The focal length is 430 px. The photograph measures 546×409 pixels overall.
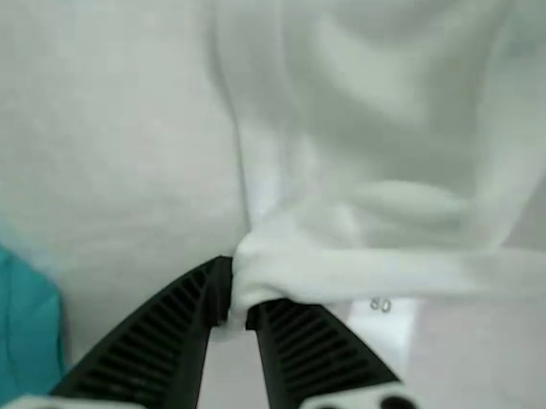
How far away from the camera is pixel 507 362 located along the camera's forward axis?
125 millimetres

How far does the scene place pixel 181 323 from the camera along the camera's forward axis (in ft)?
0.368

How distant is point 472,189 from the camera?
5.28 inches

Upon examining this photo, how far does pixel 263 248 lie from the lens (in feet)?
0.448

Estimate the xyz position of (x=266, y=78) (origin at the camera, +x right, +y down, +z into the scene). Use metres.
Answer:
(-0.002, -0.037, 0.126)

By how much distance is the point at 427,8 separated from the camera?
0.121m

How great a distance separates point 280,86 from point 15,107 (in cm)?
7.3

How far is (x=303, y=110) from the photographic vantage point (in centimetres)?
13.0

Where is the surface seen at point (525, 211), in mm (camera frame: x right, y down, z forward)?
(75, 2, 131)

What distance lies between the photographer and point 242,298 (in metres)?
0.129

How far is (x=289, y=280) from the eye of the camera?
13.1cm

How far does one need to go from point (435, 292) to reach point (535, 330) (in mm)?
27

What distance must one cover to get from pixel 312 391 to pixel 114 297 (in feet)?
0.214

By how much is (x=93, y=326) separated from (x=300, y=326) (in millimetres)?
64

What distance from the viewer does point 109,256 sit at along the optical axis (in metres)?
0.123

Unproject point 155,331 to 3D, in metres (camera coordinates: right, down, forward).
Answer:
(-0.030, 0.032, 0.109)

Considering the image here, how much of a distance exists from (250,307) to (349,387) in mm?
42

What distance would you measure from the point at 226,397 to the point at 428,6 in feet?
0.420
